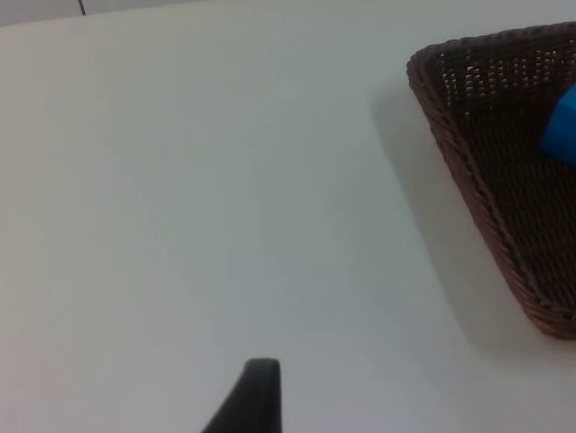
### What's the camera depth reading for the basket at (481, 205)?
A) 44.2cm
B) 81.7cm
A

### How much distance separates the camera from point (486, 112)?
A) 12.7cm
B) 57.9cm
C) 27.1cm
B

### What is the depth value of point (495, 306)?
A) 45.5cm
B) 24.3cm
A

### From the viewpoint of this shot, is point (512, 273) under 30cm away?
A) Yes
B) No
B

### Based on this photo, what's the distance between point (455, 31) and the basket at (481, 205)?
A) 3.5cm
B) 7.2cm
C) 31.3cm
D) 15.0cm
C

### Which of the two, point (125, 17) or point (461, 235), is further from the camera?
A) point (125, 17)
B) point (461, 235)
A

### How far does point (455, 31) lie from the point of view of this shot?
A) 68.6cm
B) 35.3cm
A

